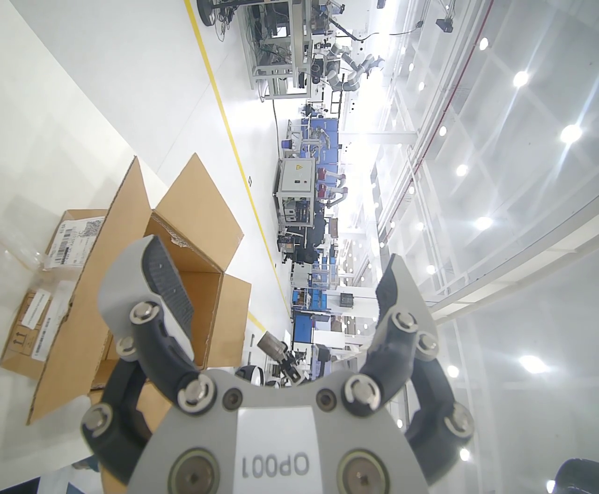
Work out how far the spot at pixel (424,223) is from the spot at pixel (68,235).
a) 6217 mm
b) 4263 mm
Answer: a
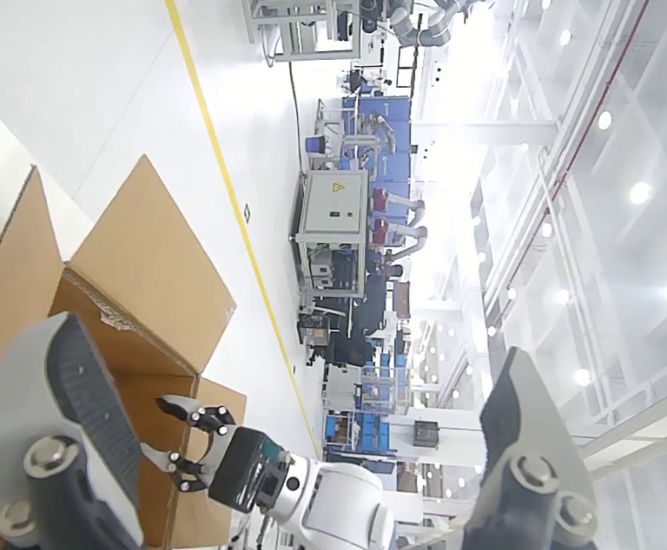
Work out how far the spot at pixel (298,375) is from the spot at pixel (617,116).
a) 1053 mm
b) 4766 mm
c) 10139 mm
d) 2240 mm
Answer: b
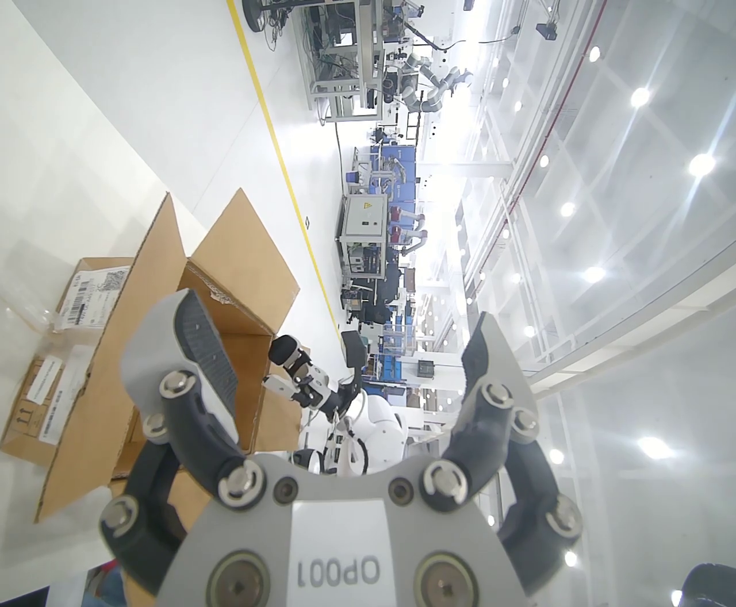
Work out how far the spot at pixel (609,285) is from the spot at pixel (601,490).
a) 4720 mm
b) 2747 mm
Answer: b
